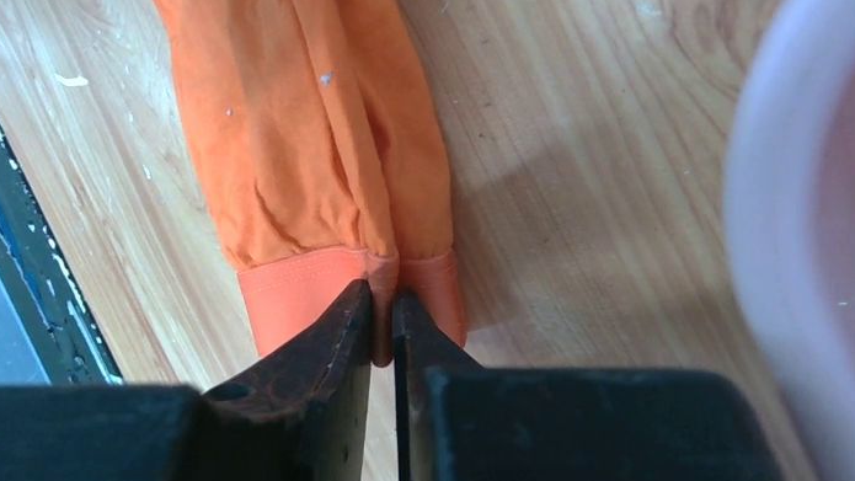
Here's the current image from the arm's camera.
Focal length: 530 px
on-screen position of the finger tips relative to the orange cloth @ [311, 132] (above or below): Below.
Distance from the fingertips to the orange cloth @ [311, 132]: 50 mm.
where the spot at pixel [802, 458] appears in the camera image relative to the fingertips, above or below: Below.
